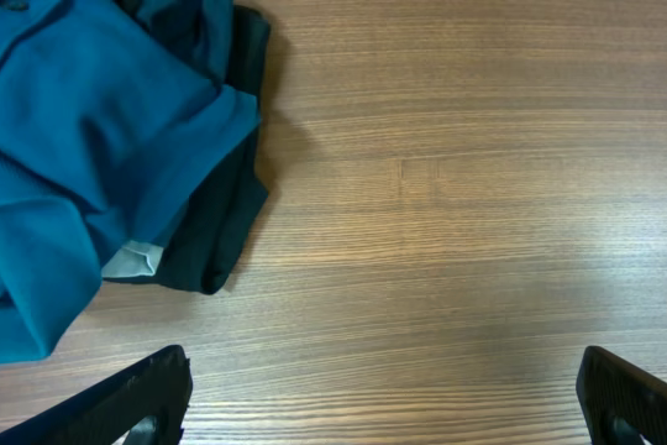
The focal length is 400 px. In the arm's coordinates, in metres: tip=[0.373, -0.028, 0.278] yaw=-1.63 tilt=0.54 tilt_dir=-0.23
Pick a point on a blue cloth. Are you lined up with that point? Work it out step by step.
Blue cloth: pixel (119, 124)
Going straight down, the gripper lands at: (355, 281)
Gap right in the image ≈ -0.140 m
Gap up in the image ≈ 0.099 m
Image right, in the arm's axes = (cos(yaw), sin(yaw)) = (cos(-1.63), sin(-1.63)) = (-0.059, -0.998)
Image up, in the arm's axes = (-sin(yaw), cos(yaw)) = (0.998, -0.059)
Move = gap right × image right + gap up × image up = -0.140 × (-0.059, -0.998) + 0.099 × (0.998, -0.059) = (0.107, 0.134) m
Target = tip + move = (0.373, -0.028) + (0.107, 0.134) = (0.480, 0.106) m
Distance to move = √(0.107² + 0.134²) = 0.171 m
Lined up (within 0.02 m)? 0.171 ≥ 0.02, so no
